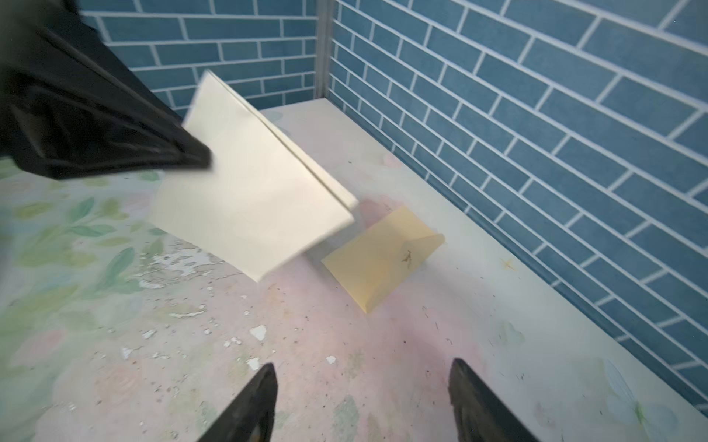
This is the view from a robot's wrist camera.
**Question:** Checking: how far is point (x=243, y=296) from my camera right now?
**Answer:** Looks like 353mm.

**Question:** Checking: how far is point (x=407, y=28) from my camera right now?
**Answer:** Looks like 523mm.

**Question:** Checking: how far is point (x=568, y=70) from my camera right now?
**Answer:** Looks like 364mm.

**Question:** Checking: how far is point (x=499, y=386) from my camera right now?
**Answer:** Looks like 347mm.

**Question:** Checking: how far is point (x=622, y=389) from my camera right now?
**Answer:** Looks like 379mm.

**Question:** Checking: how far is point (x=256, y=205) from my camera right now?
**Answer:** Looks like 160mm.

